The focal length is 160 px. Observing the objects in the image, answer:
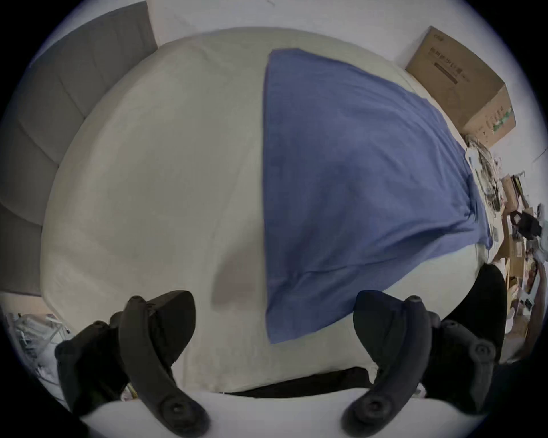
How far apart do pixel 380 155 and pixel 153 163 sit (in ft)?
0.893

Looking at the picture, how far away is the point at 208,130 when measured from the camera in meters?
0.154

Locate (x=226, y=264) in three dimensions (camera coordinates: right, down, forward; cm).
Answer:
(-3.7, 3.5, 12.0)

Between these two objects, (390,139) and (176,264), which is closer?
(176,264)

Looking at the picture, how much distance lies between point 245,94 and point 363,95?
210 mm

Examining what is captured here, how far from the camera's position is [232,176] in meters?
0.140

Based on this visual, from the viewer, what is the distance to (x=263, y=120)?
0.164m

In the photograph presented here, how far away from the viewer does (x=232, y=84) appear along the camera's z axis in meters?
0.184

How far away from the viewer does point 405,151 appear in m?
0.182

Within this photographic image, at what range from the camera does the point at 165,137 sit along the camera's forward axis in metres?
0.149

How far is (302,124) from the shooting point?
16.7 centimetres

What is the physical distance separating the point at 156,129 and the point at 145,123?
0.036 meters

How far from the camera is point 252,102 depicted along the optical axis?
172mm

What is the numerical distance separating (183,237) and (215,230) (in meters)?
0.030

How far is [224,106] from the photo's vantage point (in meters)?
0.167

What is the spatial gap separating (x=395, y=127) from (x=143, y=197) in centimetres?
36.6

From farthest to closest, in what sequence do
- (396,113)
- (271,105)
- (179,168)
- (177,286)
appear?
(396,113) → (271,105) → (179,168) → (177,286)

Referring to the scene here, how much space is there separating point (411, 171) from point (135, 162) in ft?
1.186

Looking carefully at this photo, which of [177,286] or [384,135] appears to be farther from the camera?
[384,135]

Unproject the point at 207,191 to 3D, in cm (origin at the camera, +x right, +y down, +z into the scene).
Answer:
(-5.9, -2.5, 13.4)

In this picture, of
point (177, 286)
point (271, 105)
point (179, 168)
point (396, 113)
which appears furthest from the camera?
point (396, 113)

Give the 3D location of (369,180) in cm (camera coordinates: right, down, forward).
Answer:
(10.9, -4.5, 16.2)
